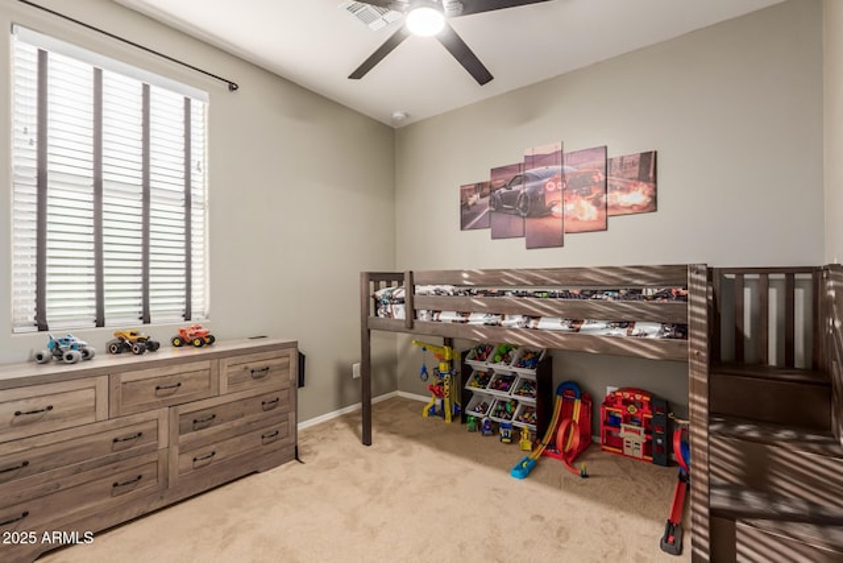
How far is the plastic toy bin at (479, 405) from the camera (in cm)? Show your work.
Opposite edges: (466, 405), (491, 405)
Real span ≈ 19.5 cm
Span in pixels = 491 - 466 = 25 px
Focal length ≈ 380 px
Distance from the camera = focal length * real span / span in pixels = 380 * 19.5 / 25 = 296.4 cm
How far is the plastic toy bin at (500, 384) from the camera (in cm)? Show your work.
Opposite edges: (489, 382), (514, 382)
Real span ≈ 19.9 cm
Span in pixels = 514 - 489 = 25 px
Distance from the camera = focal length * real span / span in pixels = 380 * 19.9 / 25 = 302.5 cm
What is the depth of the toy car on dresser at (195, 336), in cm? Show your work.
Opposite edges: (171, 339), (215, 339)
Real span ≈ 26.9 cm
Span in pixels = 215 - 171 = 44 px
Distance from the camera = focal length * real span / span in pixels = 380 * 26.9 / 44 = 232.3 cm
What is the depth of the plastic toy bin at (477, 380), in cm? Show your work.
Opposite edges: (465, 386), (493, 372)
Real span ≈ 25.0 cm
Span in pixels = sqrt((493 - 465)^2 + (386 - 372)^2) = 31 px
Distance from the camera = focal length * real span / span in pixels = 380 * 25.0 / 31 = 306.5 cm
